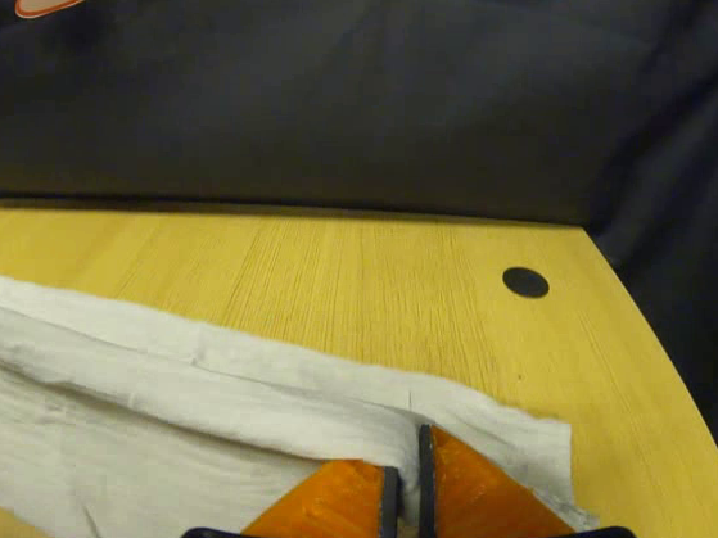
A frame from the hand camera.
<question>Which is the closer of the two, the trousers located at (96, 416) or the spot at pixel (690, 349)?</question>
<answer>The trousers located at (96, 416).</answer>
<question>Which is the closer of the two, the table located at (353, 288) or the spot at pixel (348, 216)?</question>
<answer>The table located at (353, 288).</answer>
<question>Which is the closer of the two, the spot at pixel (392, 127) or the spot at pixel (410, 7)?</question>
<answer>The spot at pixel (410, 7).</answer>
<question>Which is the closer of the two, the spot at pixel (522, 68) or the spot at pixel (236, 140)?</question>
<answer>The spot at pixel (522, 68).</answer>
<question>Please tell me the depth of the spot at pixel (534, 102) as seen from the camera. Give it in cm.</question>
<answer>About 41.2 cm.</answer>
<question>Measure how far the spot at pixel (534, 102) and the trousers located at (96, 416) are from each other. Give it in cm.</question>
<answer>About 52.3 cm.</answer>
